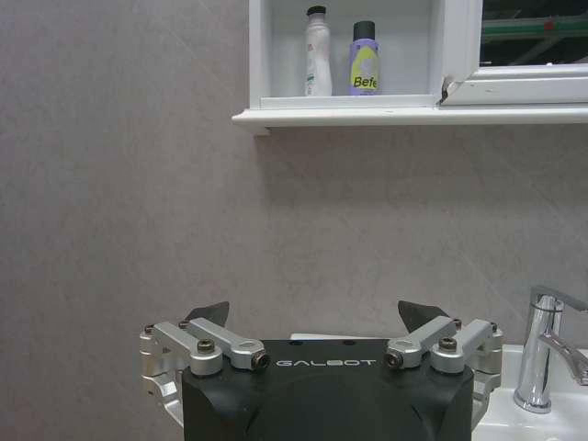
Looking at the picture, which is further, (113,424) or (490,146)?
(113,424)

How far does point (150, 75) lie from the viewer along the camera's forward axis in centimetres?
67.2

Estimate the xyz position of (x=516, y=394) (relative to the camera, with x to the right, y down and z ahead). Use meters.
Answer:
(0.353, 0.270, 0.569)

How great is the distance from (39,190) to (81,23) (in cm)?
33.6

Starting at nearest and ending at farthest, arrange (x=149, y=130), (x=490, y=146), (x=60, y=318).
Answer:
1. (x=490, y=146)
2. (x=149, y=130)
3. (x=60, y=318)

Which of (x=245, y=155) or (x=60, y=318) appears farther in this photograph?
(x=60, y=318)

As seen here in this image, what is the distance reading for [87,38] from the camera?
67.9 cm

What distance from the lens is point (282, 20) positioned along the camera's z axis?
62.3 centimetres

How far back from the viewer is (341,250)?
0.654m

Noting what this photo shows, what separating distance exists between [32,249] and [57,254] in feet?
0.187

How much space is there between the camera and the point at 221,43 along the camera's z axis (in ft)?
2.127

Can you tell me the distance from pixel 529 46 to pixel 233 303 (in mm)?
646

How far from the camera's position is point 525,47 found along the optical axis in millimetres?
526

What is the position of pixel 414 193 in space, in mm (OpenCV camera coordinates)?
(207, -55, 624)

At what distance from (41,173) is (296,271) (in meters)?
0.549

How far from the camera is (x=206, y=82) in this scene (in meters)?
0.660

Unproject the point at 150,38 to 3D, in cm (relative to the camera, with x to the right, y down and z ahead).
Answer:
(-26.9, -34.7, 66.4)

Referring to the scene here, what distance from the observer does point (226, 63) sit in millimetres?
651

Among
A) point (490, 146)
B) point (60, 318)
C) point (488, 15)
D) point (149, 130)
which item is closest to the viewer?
point (488, 15)

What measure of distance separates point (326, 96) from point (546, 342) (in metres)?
0.493

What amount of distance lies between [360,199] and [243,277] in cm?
26.3

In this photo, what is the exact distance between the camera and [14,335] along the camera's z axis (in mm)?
772

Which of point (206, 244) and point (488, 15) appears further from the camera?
point (206, 244)
